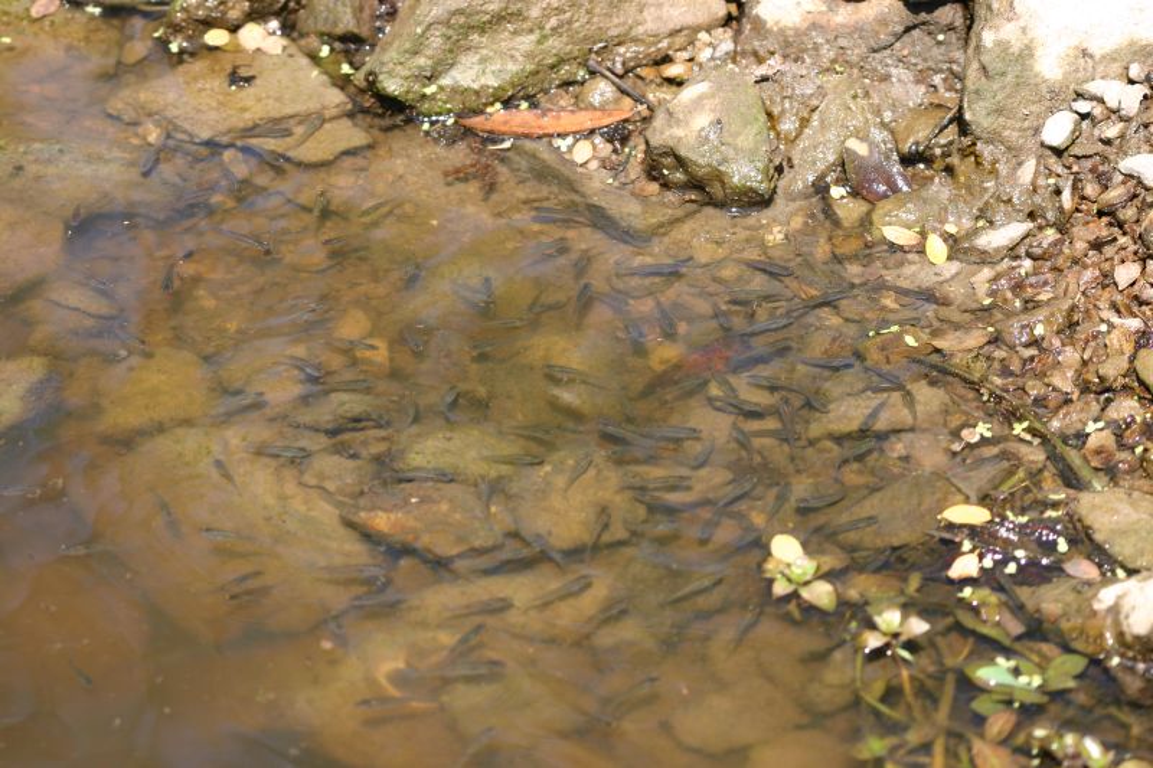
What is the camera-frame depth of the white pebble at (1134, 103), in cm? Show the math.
Edges: (1140, 83), (1122, 117)
Real span parallel to the image plane ~ 17.9 cm
Apparent span = sqrt((1140 - 1122)**2 + (117 - 83)**2) = 38 px
Focal length ~ 1060 px
Distance = focal length * real span / apparent span = 1060 * 17.9 / 38 = 499.3 cm
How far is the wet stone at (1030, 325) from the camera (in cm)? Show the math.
Edges: (998, 336), (1074, 304)
Real span parallel to the image plane ~ 38.0 cm
Apparent span = sqrt((1074 - 998)**2 + (336 - 304)**2) = 82 px
Distance = focal length * real span / apparent span = 1060 * 38.0 / 82 = 491.2 cm
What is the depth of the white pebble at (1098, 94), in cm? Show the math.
Edges: (1077, 88), (1119, 107)
Real span parallel to the image plane ~ 21.9 cm
Apparent span = sqrt((1119 - 1077)**2 + (107 - 88)**2) = 46 px
Distance = focal length * real span / apparent span = 1060 * 21.9 / 46 = 504.7 cm
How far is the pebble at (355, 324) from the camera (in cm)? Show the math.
Edges: (334, 325), (372, 325)
Real span parallel to the image plane ~ 18.9 cm
Apparent span = 372 - 334 = 38 px
Distance = focal length * real span / apparent span = 1060 * 18.9 / 38 = 527.2 cm
